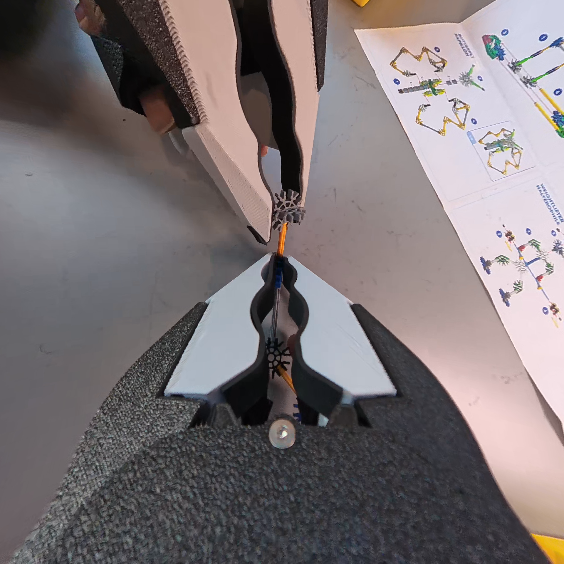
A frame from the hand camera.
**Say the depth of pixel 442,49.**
24.6 cm from the camera.

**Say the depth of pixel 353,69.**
21.3 cm from the camera.

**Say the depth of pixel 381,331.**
8.3 cm from the camera.

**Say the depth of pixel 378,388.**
6.5 cm from the camera.

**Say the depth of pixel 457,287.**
19.2 cm from the camera.

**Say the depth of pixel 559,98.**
24.2 cm from the camera.

